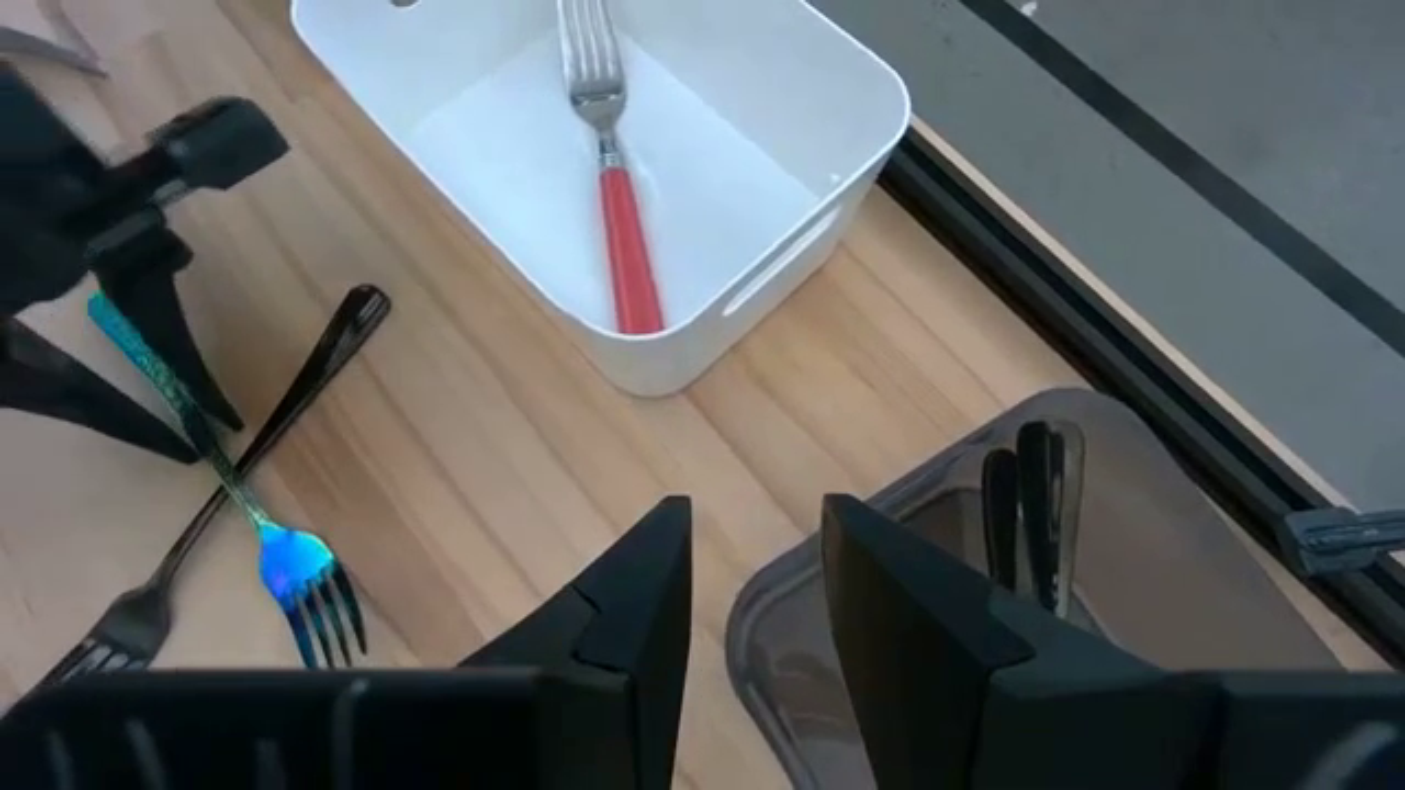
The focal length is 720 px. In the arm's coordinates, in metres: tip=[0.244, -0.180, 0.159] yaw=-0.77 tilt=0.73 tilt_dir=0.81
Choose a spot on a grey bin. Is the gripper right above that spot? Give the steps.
Grey bin: pixel (1186, 549)
Going straight down, the gripper lands at: (732, 612)
Gap right in the image ≈ 0.174 m
Gap up in the image ≈ 0.022 m
Image right, in the arm's axes = (cos(yaw), sin(yaw)) = (cos(-0.77), sin(-0.77)) = (0.718, -0.696)
Image up, in the arm's axes = (-sin(yaw), cos(yaw)) = (0.696, 0.718)
Move = gap right × image right + gap up × image up = 0.174 × (0.718, -0.696) + 0.022 × (0.696, 0.718) = (0.140, -0.105) m
Goal = tip + move = (0.244, -0.180) + (0.140, -0.105) = (0.384, -0.285) m
Distance to move = √(0.140² + (-0.105)²) = 0.175 m
Lined up (within 0.02 m)? 0.175 ≥ 0.02, so no
